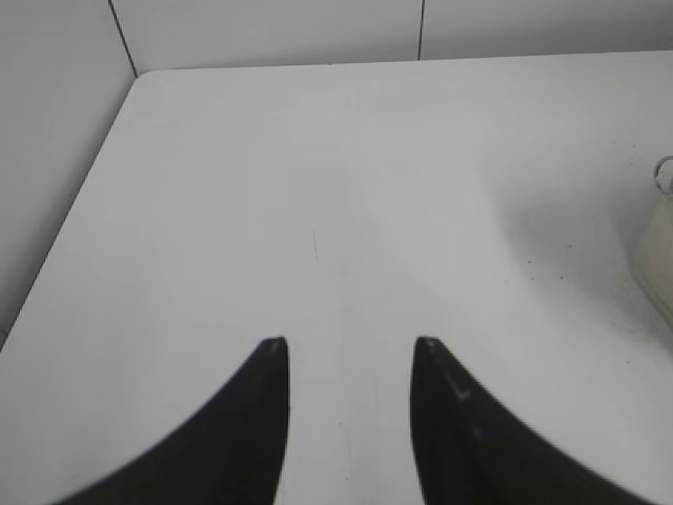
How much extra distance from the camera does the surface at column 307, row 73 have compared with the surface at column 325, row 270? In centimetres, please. 24 cm
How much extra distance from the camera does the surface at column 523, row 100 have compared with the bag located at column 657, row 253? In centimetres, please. 24 cm
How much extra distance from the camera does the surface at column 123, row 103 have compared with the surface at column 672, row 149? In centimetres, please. 11 cm
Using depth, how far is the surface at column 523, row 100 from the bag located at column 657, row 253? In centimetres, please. 29 cm
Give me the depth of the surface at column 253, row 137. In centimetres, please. 60 cm
